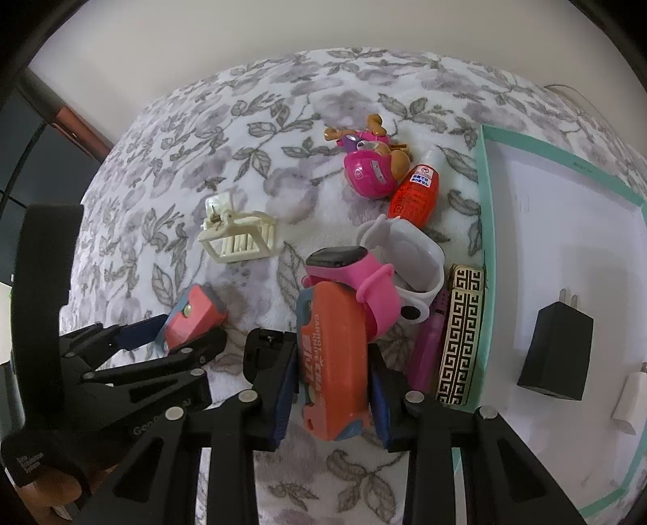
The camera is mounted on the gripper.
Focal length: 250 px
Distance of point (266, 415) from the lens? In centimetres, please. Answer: Roughly 6.9 cm.
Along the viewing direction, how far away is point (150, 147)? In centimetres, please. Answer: It's roughly 31.5 cm from the lens.
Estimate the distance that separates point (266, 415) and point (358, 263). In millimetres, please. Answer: I get 65 mm.
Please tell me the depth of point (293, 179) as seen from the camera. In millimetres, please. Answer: It's 194 mm away.
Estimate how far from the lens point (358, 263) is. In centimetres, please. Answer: Its depth is about 9.7 cm.
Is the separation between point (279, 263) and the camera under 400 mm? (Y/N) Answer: Y
